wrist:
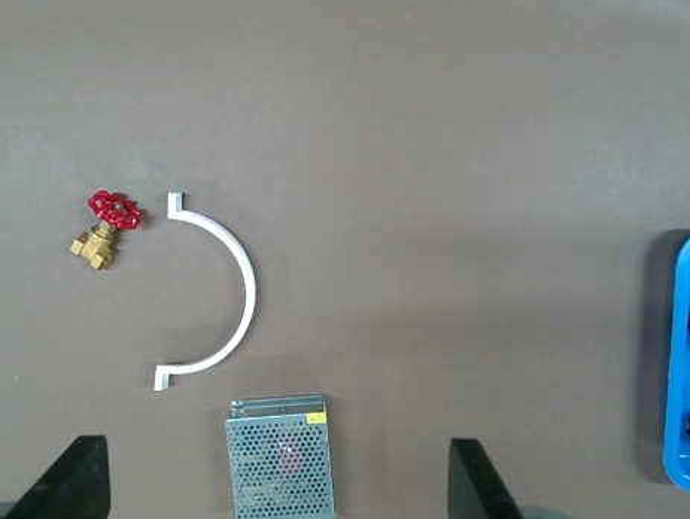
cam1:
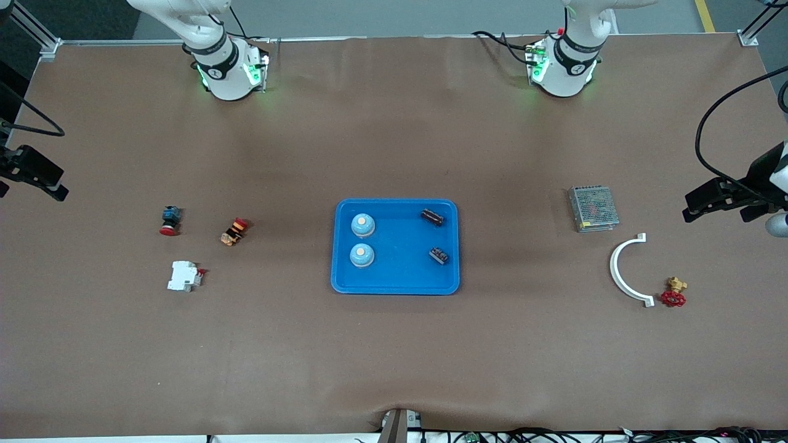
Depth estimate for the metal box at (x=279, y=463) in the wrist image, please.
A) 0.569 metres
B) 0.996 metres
A
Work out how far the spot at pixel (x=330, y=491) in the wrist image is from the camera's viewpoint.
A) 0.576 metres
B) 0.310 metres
A
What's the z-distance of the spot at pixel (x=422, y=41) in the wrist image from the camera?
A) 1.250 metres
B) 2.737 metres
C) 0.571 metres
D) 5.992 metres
C
